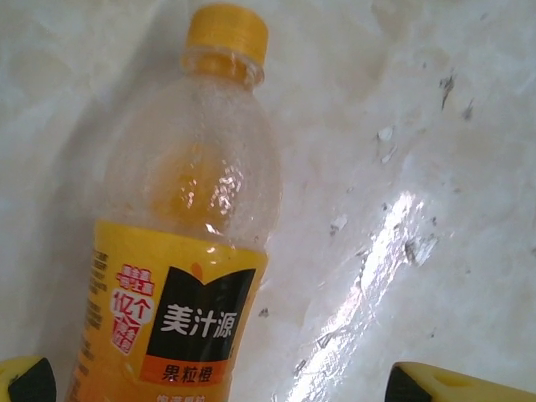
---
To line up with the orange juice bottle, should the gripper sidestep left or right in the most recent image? left
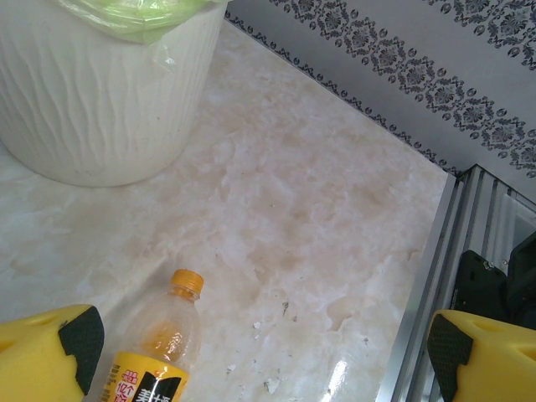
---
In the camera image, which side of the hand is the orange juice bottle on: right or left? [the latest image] left
